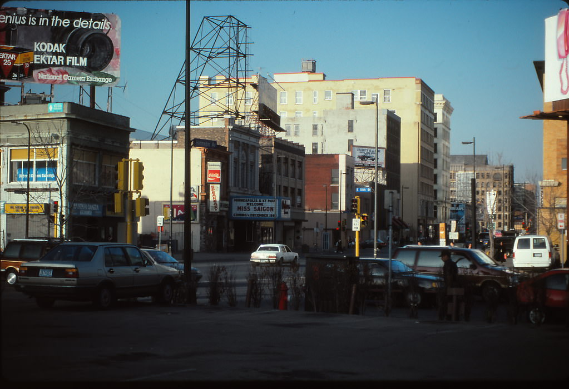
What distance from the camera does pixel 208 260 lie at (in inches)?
2119

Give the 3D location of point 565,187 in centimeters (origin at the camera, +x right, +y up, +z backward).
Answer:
(2228, 55, -5988)

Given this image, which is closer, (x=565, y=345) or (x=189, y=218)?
(x=565, y=345)

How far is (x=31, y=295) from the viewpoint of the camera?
1805 cm

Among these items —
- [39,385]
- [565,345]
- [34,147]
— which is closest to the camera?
[39,385]

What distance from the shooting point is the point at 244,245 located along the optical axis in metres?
75.2

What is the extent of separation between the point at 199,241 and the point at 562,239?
32.5 meters

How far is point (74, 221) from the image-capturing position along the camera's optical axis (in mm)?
46875

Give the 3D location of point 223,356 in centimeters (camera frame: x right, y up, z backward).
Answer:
(-91, -244, -1138)

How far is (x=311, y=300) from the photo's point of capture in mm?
19000

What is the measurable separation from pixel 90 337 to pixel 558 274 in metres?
9.87

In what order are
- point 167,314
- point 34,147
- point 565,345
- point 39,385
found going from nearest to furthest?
point 39,385 < point 565,345 < point 167,314 < point 34,147

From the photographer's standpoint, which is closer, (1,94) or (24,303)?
(24,303)

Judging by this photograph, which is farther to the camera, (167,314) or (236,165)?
(236,165)

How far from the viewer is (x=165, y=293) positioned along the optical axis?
2083cm

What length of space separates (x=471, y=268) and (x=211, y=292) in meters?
8.29

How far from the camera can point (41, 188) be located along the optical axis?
46781 mm

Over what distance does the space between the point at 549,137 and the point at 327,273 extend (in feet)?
155

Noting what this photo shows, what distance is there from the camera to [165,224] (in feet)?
218

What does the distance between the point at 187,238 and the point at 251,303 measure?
8.52 ft

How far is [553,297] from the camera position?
1603 cm

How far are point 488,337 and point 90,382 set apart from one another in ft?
25.1

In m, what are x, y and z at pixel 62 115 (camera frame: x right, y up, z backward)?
(-13.43, 4.76, -45.69)
